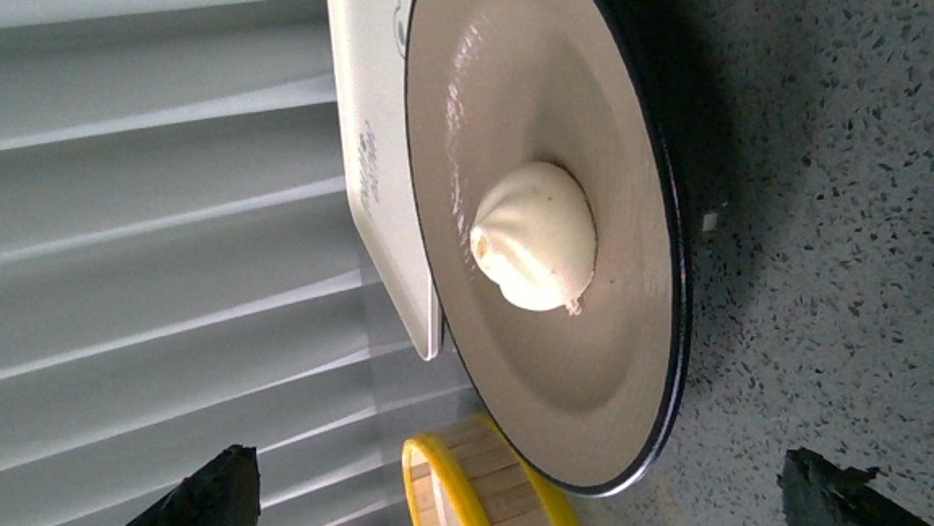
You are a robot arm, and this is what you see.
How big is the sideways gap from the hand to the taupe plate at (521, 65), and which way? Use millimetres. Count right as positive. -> +19
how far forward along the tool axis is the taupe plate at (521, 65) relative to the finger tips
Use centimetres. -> 20.0
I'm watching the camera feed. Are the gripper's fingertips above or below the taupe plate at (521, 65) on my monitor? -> below
